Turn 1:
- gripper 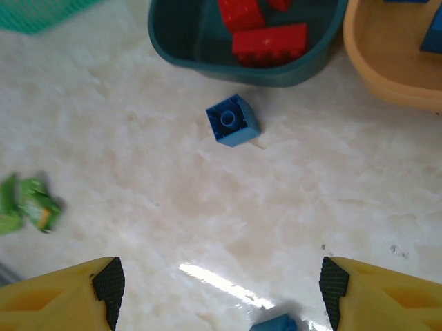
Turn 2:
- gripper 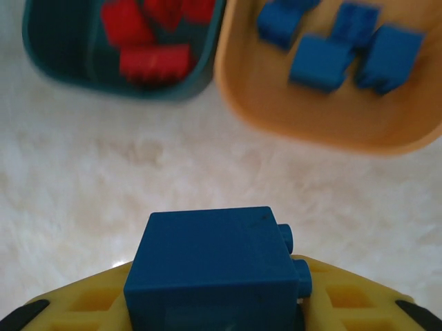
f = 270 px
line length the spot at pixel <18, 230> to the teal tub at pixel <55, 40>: 20.8 cm
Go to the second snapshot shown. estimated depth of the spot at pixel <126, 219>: 27.8 cm
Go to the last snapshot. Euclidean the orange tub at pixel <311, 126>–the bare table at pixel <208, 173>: 10.5 cm
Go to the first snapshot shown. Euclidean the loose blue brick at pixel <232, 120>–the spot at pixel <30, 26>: 34.5 cm
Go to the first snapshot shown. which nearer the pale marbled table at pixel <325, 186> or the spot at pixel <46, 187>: The pale marbled table at pixel <325, 186>
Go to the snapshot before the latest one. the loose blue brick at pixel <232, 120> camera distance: 24.4 cm
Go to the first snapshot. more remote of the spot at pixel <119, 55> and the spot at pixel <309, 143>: The spot at pixel <119, 55>
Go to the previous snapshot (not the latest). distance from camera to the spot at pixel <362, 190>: 22.5 cm
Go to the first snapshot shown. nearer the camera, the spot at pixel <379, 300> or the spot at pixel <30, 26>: The spot at pixel <379, 300>
